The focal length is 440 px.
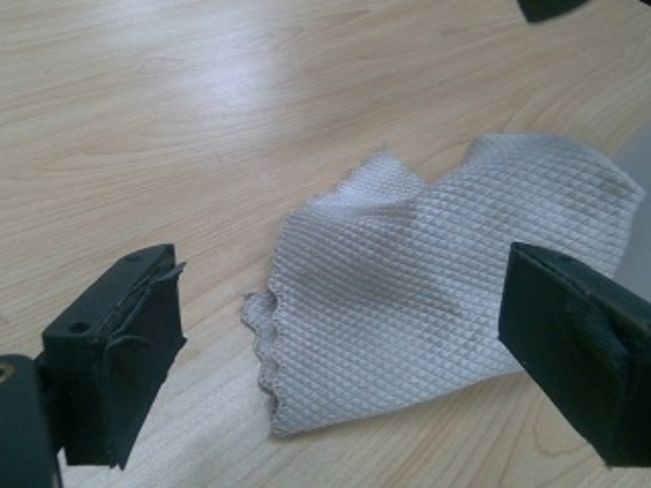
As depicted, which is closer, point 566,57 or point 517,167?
point 517,167

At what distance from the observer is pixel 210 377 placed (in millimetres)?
168

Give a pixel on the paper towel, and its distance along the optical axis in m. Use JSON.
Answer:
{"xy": [430, 295], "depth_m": 0.161}

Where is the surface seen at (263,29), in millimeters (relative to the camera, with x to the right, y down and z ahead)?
(-46, -157, 319)

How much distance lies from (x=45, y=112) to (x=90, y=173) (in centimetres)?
5.4

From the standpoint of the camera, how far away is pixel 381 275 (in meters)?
0.164

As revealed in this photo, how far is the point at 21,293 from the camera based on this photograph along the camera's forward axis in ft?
0.556

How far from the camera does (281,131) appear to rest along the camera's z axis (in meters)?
0.259

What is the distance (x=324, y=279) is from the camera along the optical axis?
0.175 meters

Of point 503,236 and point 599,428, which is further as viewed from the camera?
point 503,236

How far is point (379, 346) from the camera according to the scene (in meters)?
0.167

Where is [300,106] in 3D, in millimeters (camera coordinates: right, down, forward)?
(-16, -86, 275)

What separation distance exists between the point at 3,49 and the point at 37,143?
8.8cm

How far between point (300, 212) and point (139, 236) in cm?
7.5

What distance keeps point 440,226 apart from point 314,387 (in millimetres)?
75

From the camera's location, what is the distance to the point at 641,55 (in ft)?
1.353

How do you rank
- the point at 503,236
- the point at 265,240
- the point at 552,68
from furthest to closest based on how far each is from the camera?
the point at 552,68 > the point at 265,240 > the point at 503,236

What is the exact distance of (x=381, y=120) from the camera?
0.926 ft
